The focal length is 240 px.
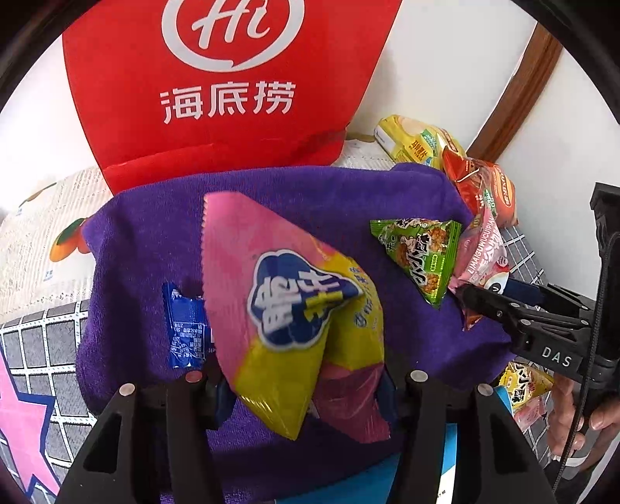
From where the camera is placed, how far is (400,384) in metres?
0.074

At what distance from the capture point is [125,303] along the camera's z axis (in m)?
0.117

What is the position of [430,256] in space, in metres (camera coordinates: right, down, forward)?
(0.092, -0.010, 0.158)

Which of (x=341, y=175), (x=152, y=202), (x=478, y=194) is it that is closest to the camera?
(x=152, y=202)

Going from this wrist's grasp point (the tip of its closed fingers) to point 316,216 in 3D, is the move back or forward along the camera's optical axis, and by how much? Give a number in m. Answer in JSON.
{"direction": "forward", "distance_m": 0.060}

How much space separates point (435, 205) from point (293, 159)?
15.5 centimetres

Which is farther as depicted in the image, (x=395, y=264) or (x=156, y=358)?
(x=395, y=264)

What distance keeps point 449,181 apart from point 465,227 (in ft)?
0.191

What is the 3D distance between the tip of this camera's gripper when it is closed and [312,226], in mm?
89

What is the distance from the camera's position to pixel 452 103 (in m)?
0.303

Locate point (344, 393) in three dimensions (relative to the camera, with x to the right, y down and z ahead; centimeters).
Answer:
(1.6, 5.1, 8.7)

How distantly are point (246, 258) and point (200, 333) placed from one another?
2.95 inches

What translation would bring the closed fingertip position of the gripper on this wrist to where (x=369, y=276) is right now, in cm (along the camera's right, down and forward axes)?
(5.0, -2.9, 5.2)

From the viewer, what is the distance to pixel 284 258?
2.84 inches

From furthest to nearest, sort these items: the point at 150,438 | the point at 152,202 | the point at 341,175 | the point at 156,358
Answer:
the point at 341,175
the point at 152,202
the point at 156,358
the point at 150,438

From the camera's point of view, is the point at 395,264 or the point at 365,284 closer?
the point at 365,284

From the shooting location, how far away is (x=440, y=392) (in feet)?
0.211

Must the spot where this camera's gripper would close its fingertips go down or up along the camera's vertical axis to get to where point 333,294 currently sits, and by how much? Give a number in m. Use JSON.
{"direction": "up", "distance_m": 0.027}

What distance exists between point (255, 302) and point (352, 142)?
11.87 inches

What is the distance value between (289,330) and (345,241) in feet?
0.445

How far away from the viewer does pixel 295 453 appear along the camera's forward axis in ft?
0.358

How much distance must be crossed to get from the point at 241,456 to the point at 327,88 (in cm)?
25.2

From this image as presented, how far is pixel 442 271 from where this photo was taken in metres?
0.154

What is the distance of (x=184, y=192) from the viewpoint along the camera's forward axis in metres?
0.150

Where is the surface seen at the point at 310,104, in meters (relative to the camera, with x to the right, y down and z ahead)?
(0.003, -0.125, 0.150)

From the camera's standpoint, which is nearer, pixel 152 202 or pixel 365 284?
pixel 365 284

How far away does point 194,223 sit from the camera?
0.513 feet
